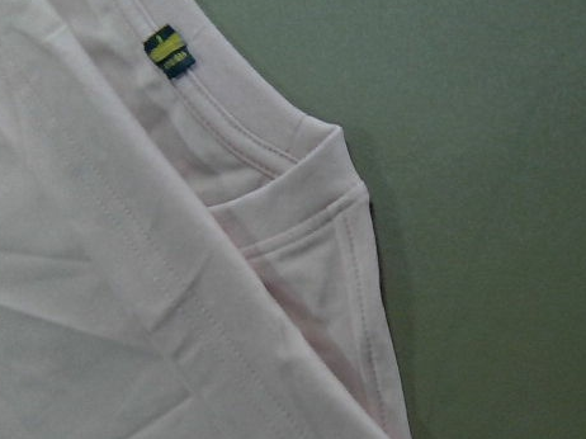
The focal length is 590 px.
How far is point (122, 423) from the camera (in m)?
0.196
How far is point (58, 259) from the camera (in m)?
0.200
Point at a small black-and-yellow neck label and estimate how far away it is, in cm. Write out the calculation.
Position in the image: (165, 46)
Opposite edges: (156, 63), (182, 41)
Apparent span = √((182 − 156)² + (63 − 41)²) = 34 px
Actual span ≈ 1.2 cm
Depth = focal length × actual span ÷ apparent span = 590 × 1.2 ÷ 34 = 20.8 cm
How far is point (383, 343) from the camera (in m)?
0.184
